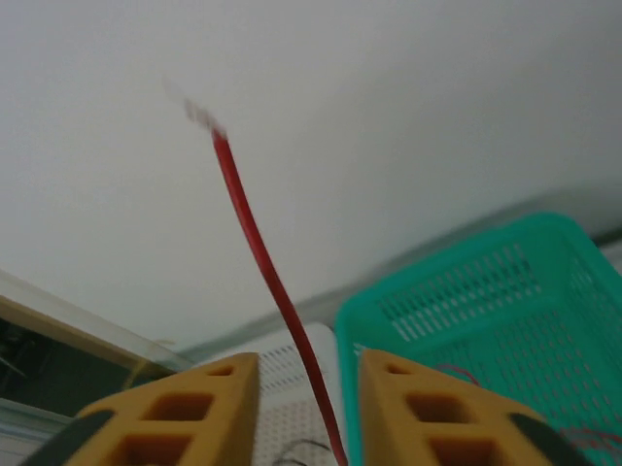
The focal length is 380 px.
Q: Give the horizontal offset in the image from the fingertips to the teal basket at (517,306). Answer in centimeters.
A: Looks like 23.1 cm to the right.
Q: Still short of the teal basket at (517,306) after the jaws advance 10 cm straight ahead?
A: yep
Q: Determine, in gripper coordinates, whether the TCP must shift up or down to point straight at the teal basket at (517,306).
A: It's down.
